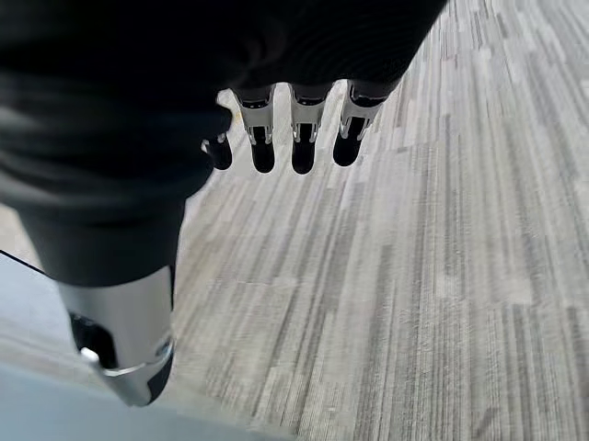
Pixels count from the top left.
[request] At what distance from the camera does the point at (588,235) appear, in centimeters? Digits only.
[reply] 46
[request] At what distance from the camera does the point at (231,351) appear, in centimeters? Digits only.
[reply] 65
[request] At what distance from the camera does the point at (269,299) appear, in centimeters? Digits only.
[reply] 69
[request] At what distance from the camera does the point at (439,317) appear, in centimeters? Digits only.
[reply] 50
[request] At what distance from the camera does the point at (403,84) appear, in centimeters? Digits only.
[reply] 94
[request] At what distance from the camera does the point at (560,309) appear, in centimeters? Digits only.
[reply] 43
